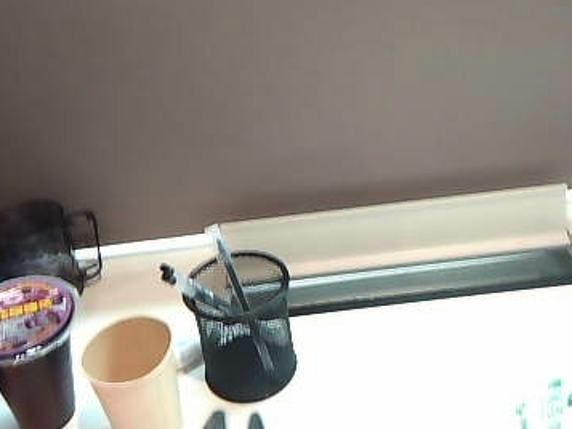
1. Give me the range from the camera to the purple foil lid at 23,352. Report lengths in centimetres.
56.5 centimetres from the camera.
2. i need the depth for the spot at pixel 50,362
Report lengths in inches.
That's 23.0 inches.
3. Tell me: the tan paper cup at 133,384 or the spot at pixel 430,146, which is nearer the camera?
The tan paper cup at 133,384 is closer.
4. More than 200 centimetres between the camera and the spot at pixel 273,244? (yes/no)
No.
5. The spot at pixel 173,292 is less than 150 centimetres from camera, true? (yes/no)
Yes.
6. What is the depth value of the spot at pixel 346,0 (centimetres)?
It's about 66.7 centimetres away.
